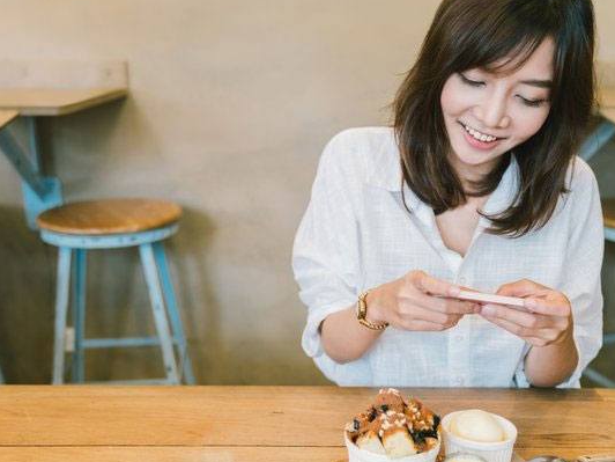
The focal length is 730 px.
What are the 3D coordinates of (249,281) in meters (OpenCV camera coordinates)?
(-0.24, 0.21, 2.95)

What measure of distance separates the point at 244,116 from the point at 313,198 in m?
1.33

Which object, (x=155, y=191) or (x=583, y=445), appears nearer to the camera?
(x=583, y=445)

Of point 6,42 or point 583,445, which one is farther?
point 6,42

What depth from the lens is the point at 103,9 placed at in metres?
2.68

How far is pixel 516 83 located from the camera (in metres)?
1.24

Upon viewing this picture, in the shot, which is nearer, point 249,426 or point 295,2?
point 249,426

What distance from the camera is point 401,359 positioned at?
148 cm

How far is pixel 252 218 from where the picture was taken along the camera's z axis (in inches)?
114

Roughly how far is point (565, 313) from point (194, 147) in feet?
6.43

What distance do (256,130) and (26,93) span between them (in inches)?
33.1

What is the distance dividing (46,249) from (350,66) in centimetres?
139

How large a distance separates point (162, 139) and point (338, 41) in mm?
762

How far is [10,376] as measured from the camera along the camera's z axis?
3003mm

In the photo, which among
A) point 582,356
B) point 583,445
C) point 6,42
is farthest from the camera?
point 6,42

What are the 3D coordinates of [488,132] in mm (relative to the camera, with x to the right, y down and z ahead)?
(317, -172, 1292)

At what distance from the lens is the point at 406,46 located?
9.04 feet

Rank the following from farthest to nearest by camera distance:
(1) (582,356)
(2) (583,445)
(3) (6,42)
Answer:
(3) (6,42)
(1) (582,356)
(2) (583,445)

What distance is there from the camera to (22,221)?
2.86 metres

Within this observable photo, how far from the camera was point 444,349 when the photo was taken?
4.76ft

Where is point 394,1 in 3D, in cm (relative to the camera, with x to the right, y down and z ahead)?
(32, -84, 272)

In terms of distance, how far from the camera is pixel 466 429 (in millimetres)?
989

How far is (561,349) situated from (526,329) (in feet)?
0.69
